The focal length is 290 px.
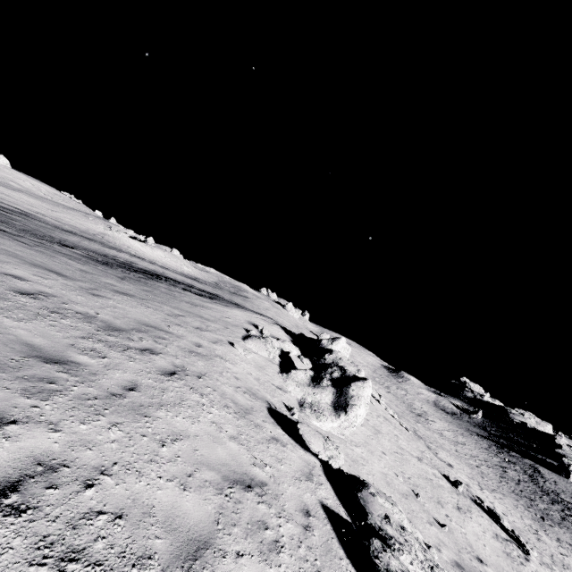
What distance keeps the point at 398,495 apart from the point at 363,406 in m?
3.15

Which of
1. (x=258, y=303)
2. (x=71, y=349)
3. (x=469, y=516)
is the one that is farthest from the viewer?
(x=258, y=303)

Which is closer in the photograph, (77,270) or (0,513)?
(0,513)

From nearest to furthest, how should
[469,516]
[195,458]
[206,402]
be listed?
1. [195,458]
2. [206,402]
3. [469,516]

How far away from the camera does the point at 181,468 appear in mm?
4484

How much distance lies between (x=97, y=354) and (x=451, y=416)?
87.9m

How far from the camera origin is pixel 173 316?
37.9 feet

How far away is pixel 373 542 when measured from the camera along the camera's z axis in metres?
5.24

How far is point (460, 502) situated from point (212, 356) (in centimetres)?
1529

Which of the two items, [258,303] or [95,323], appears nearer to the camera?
[95,323]

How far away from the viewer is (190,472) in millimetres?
4531

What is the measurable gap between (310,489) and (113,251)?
2925cm

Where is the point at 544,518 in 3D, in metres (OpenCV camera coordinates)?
(27.54, 24.78, 30.44)

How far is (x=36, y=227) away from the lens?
21109mm

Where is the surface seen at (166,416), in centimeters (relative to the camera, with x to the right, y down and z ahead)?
(-224, 245, 538)

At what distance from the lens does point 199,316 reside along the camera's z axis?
13.5 metres

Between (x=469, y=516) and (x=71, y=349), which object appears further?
(x=469, y=516)

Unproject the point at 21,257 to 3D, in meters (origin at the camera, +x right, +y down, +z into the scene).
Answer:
(-8.68, -0.92, 9.37)

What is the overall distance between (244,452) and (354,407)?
6.78 m

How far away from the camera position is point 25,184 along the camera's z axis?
43.8 metres

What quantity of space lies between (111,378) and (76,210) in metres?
50.6

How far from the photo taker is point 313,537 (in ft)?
16.3

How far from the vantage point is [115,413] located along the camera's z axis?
4734mm
